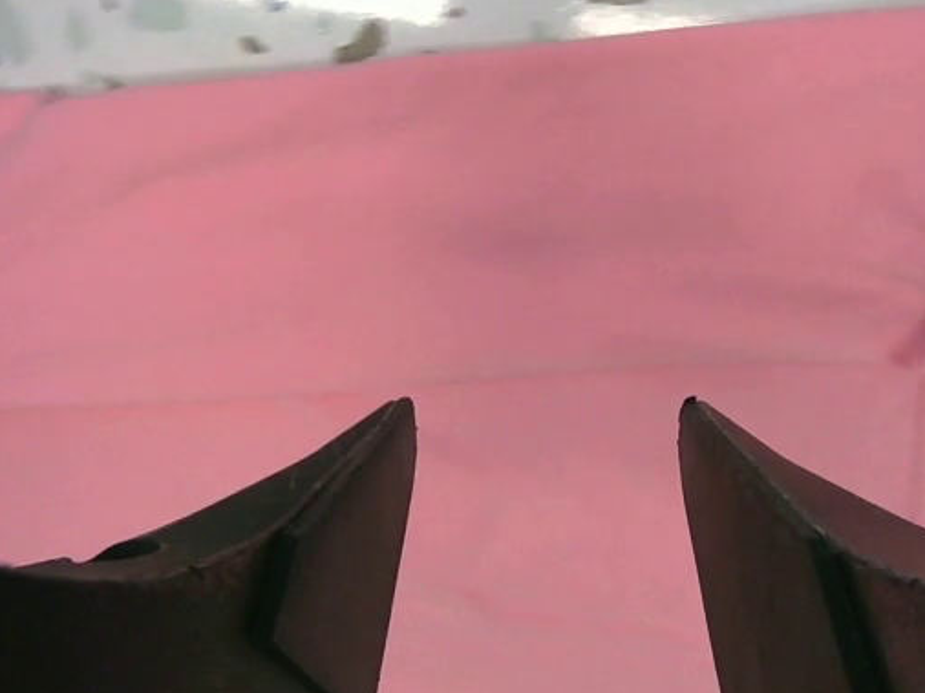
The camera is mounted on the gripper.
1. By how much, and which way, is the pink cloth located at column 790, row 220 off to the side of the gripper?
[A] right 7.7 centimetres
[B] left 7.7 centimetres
A
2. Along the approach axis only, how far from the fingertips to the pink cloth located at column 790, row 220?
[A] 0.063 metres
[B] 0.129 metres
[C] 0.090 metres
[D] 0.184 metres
C
